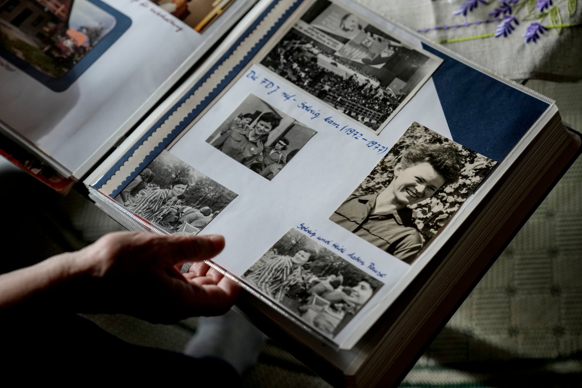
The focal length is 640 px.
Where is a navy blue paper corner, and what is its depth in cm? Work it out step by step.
Position in the image: (483, 107)
Endpoints: (422, 44), (522, 135)
Size in the image = sqrt((522 - 422)^2 + (135 - 44)^2) = 135 px
Actual size: about 12.8 cm
Depth = focal length * actual size / size in the image = 640 * 12.8 / 135 = 60.7 cm
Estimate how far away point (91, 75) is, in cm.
67.5
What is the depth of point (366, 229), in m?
0.569
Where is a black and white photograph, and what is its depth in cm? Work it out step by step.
Position in the image: (412, 192)
Endpoints: (356, 235), (468, 149)
Size in the image = sqrt((468 - 356)^2 + (235 - 149)^2) = 141 px
Actual size: about 12.7 cm
Depth = focal length * actual size / size in the image = 640 * 12.7 / 141 = 57.6 cm
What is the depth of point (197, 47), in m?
0.682
